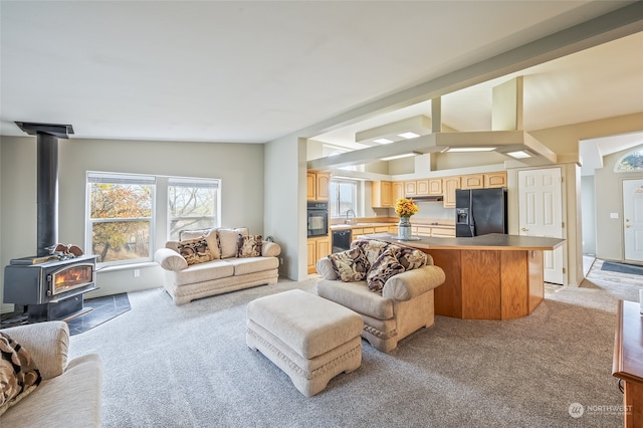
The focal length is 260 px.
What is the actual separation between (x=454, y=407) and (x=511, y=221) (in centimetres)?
436

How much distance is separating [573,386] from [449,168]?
530 cm

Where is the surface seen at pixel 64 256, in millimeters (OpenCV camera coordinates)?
(-3125, 520, 3219)

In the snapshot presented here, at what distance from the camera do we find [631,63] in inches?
107

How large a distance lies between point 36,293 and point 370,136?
206 inches

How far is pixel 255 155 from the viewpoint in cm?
547

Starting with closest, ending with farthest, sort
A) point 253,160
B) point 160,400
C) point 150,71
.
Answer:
point 160,400
point 150,71
point 253,160

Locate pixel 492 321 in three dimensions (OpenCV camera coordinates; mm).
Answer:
(1990, 1243, 3072)

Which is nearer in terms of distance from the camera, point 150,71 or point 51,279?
point 150,71

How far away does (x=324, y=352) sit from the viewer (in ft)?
6.21

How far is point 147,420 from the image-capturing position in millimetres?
1668

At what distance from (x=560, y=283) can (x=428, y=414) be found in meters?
4.39

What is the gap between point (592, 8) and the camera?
1760mm

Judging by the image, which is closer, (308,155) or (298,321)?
(298,321)

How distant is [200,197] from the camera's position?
4.99 m

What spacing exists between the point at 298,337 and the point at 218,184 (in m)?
3.98

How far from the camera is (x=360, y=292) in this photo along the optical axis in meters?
2.66

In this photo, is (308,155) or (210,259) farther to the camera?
(308,155)

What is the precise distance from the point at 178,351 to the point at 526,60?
397 cm

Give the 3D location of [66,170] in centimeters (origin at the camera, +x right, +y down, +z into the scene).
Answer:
(-366, -63, 379)

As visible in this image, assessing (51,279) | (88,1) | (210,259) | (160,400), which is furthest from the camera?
(210,259)

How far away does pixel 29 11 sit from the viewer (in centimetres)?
149

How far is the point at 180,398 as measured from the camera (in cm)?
187
